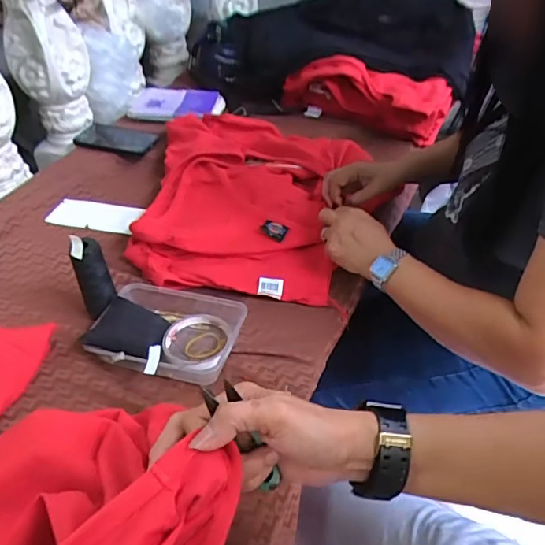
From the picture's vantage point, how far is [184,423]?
34.6 cm

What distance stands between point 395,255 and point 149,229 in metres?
0.35

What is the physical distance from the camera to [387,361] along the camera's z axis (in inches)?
28.52

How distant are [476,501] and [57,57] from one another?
970 millimetres

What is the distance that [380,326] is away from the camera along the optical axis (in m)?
0.73

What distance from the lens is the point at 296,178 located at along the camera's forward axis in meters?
0.87

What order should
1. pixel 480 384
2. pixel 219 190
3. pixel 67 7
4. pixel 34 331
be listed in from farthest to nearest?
pixel 67 7, pixel 219 190, pixel 480 384, pixel 34 331

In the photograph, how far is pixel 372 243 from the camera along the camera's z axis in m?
0.64

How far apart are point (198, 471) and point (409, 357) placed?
47.1cm

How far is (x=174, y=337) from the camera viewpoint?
61.7 centimetres

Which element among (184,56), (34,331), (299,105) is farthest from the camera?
(184,56)

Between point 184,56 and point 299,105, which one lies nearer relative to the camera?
point 299,105

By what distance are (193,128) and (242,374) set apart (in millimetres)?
559

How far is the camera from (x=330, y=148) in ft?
3.02

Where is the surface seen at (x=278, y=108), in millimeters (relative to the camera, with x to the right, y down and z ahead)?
(13, -362, 1092)

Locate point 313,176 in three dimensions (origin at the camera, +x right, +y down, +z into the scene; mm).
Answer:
(72, -169, 874)

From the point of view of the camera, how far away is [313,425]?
33.1 cm

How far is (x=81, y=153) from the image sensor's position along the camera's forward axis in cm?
94.9

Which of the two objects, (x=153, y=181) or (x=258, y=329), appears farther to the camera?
(x=153, y=181)

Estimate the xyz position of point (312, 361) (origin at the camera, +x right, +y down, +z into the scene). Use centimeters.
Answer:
(4.8, 10.8, 60.0)

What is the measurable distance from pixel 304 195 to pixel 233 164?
0.14 m

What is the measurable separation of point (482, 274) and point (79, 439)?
501 mm

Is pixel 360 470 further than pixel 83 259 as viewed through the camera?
No
